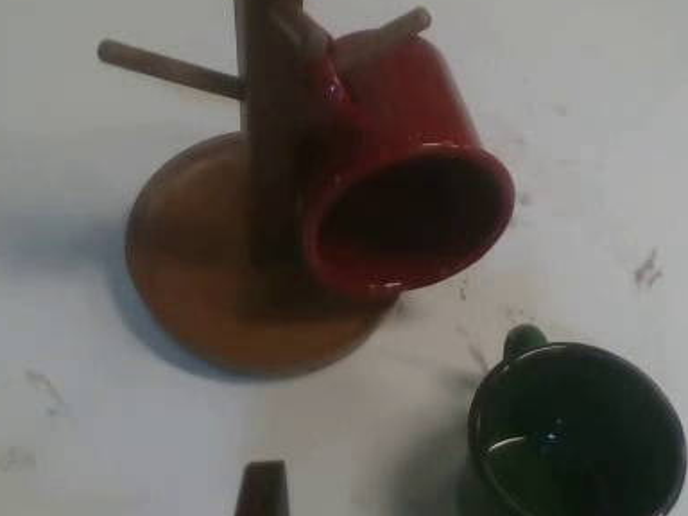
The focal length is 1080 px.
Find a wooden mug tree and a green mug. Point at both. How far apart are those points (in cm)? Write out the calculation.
Wooden mug tree: pixel (262, 140), depth ≈ 46.8 cm
Green mug: pixel (577, 448), depth ≈ 48.7 cm
Offset in the image plane ≈ 19.5 cm
Depth offset = 48.7 − 46.8 = 1.9 cm
Total distance = √(offset in the image plane² + depth offset²) = √(19.5² + 1.9²) = 19.6 cm
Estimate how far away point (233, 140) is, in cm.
58.0
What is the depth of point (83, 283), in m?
0.556
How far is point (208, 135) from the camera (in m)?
0.614
